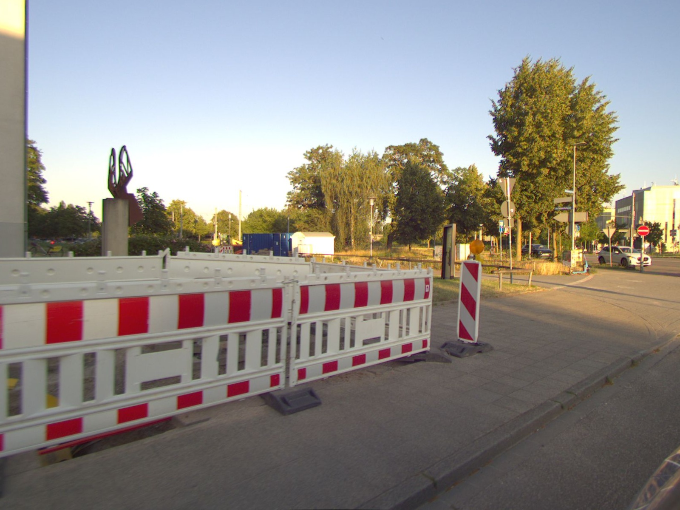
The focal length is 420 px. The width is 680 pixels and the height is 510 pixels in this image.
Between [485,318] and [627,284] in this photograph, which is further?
[627,284]

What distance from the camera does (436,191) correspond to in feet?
141

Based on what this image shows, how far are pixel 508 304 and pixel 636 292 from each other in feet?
20.3

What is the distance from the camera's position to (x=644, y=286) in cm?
1499

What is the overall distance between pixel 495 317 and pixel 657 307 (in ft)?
16.4

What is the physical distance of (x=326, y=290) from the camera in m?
3.99

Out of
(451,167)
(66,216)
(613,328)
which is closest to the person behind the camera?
(613,328)

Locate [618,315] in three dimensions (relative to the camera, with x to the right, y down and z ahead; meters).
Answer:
(5.78, 1.21, 8.80)

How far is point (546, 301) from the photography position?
1021cm

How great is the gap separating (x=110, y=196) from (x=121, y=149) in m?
1.68

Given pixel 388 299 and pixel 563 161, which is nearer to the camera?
pixel 388 299

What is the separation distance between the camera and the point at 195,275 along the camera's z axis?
237 inches

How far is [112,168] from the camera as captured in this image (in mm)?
15914

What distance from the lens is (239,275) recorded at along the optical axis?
20.2ft

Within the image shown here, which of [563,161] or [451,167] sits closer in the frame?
[563,161]

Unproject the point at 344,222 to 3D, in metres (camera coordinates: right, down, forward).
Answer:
(0.58, -3.62, 49.01)

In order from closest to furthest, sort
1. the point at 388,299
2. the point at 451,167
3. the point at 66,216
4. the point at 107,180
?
the point at 388,299
the point at 107,180
the point at 451,167
the point at 66,216

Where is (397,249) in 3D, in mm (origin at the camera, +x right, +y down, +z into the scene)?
(5803, -557, 42911)

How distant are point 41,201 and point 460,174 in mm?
59453

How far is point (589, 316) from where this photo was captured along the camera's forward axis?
336 inches

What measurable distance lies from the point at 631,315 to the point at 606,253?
1224 inches

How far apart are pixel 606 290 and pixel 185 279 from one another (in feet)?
43.3

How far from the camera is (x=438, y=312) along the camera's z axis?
27.6ft
